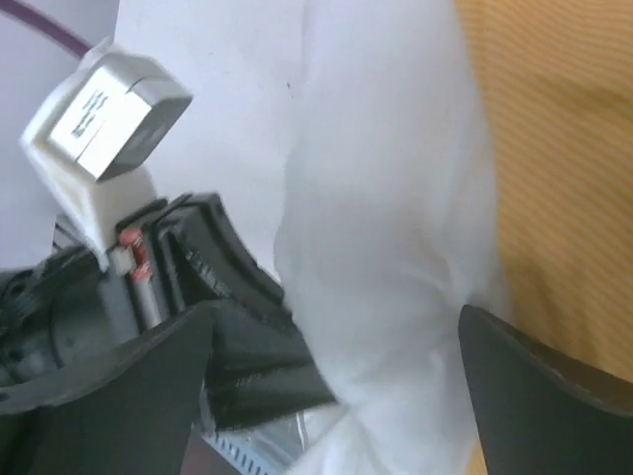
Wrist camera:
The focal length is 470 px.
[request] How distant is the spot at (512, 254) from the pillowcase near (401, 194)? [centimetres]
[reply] Just about 3.9 cm.
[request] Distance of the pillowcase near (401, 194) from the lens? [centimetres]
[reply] Estimated at 15.1 cm.
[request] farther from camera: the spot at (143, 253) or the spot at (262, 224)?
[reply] It's the spot at (262, 224).
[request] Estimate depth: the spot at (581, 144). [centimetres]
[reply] Looks like 12.1 cm.
